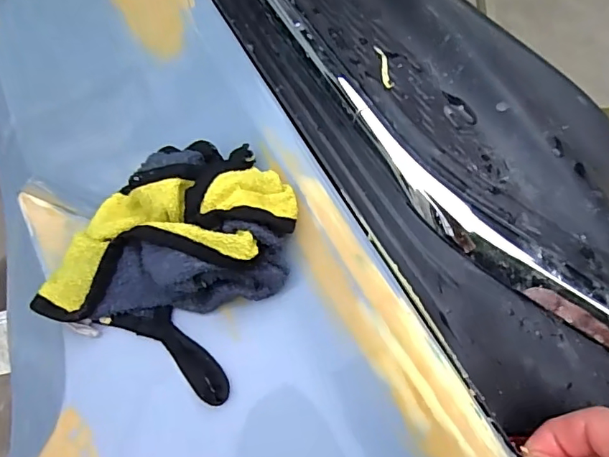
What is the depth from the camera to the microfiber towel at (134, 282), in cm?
26.3
